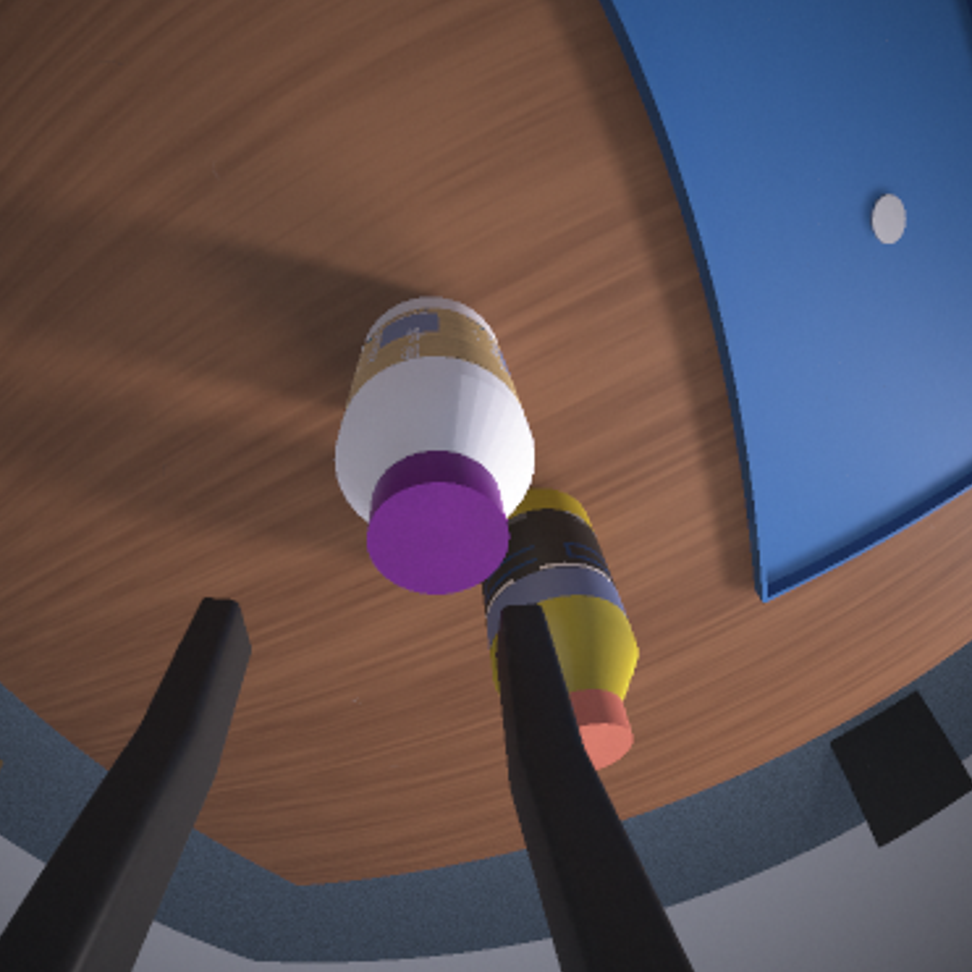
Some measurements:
If the gripper were to line up with the tray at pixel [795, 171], would it shift left or right? Right
Fingertips: closer than 0.2 meters to the coin? True or false? False
find the forward offset of the bottle at pixel [433, 446] from the fingertips along the approach axis
(Unit: meters) About 0.042 meters
